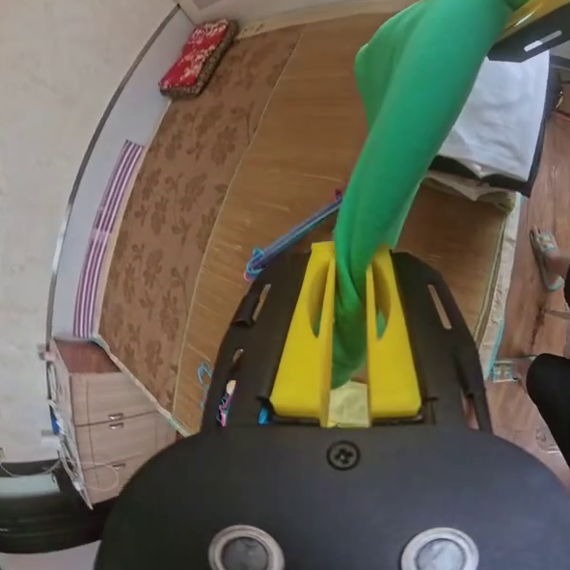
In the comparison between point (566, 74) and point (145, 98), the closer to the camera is point (566, 74).
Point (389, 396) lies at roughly 0.064 meters from the camera.
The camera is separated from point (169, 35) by 1.390 meters.
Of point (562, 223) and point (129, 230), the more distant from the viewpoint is point (129, 230).
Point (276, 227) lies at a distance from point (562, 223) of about 1.458 meters.
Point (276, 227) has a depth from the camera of 1.056 meters.
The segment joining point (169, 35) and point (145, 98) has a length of 0.514 meters.
